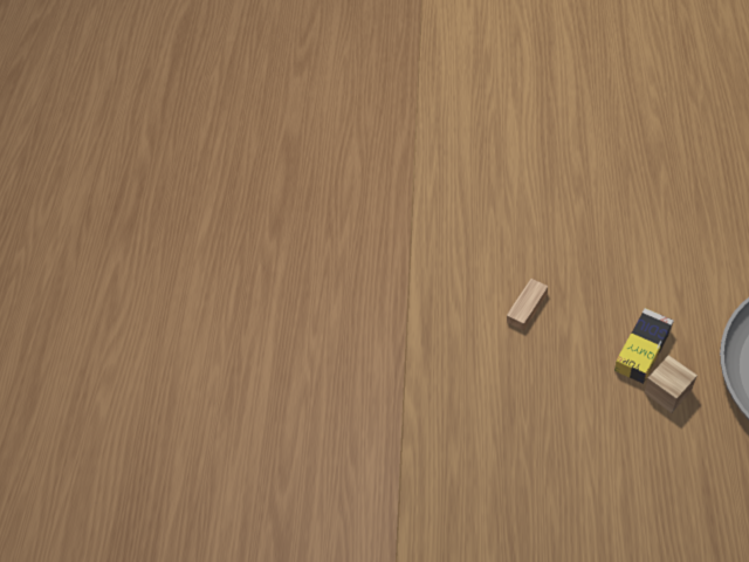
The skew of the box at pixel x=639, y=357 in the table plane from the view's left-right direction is 57°.
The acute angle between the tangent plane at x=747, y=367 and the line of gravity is 90°.
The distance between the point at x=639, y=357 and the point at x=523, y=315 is 12.2 cm.
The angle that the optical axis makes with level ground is 56°.
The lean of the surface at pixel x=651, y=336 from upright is 90°.
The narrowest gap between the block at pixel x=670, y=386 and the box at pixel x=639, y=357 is 0.6 cm.
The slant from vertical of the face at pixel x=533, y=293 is 89°.
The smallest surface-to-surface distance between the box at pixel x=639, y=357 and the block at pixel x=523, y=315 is 9.8 cm.
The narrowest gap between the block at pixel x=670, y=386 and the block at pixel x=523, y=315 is 13.4 cm.
